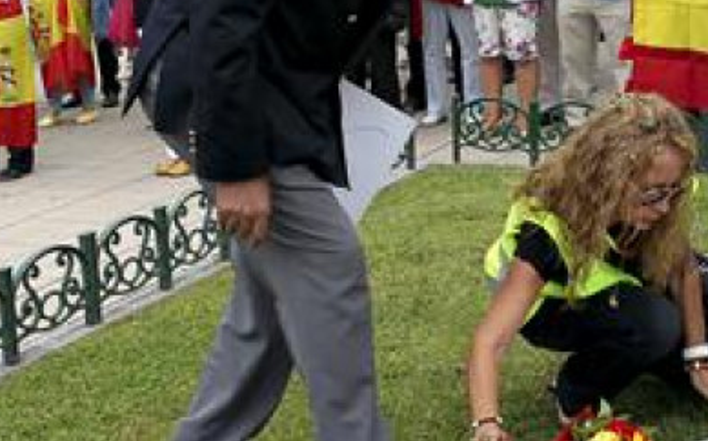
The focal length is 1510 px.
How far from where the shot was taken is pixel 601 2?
8.60 meters

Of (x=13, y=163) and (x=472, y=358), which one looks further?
(x=13, y=163)

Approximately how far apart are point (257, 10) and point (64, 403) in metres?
2.12

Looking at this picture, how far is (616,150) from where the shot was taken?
358cm

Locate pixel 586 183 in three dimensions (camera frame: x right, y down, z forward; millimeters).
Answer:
(562, -90, 3615)

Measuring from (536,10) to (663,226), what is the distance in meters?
5.29

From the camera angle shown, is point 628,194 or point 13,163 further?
point 13,163

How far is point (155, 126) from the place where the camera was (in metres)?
3.56

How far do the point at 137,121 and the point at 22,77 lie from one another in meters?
2.31

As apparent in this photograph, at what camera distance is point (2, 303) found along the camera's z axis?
5.40 metres

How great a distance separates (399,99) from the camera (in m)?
10.4

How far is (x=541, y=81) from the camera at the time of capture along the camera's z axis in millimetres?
9675

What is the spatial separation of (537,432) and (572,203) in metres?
0.89

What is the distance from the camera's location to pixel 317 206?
3.43m

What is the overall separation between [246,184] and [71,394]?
194 centimetres

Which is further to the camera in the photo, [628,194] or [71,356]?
[71,356]

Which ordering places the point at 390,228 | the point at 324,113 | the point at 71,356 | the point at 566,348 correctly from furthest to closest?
the point at 390,228, the point at 71,356, the point at 566,348, the point at 324,113

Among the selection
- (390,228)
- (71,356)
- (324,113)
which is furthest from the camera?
(390,228)

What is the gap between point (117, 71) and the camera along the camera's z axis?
12.2m

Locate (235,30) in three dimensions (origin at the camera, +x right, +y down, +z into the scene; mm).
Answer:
(-245, -394, 3126)

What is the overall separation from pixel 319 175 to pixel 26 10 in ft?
23.1

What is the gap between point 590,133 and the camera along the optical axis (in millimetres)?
3642

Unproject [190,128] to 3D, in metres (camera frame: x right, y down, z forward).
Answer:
(-0.37, -0.21, 3.48)
